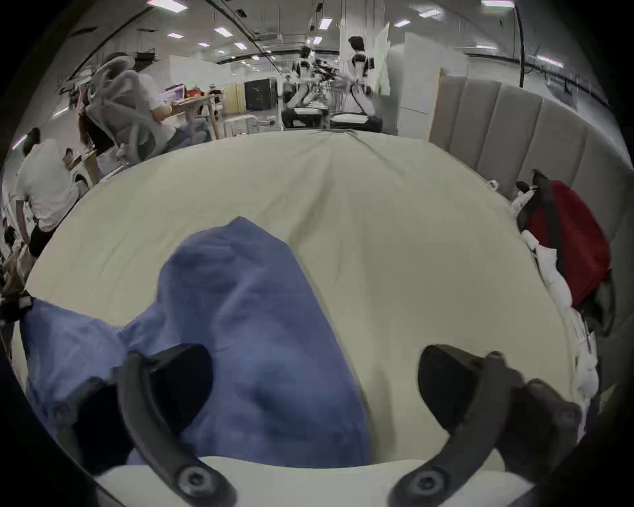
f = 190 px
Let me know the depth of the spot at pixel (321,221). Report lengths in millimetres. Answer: The depth is 226 millimetres.
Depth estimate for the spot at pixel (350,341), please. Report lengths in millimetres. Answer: Estimated at 132 millimetres.
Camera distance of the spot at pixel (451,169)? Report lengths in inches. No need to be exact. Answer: Estimated at 16 inches.
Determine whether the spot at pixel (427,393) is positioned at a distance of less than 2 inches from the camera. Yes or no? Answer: No
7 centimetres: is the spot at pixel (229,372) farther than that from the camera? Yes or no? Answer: Yes
